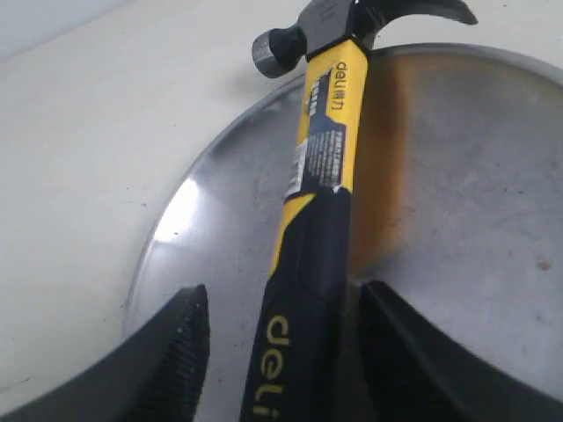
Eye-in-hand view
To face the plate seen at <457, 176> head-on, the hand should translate 63 mm right and 25 mm up.
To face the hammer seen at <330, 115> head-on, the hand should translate 17 mm right and 46 mm up.
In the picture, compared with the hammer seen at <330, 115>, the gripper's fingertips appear lower.
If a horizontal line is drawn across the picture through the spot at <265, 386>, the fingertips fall above it.
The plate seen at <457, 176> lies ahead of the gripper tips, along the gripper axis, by 47 mm.
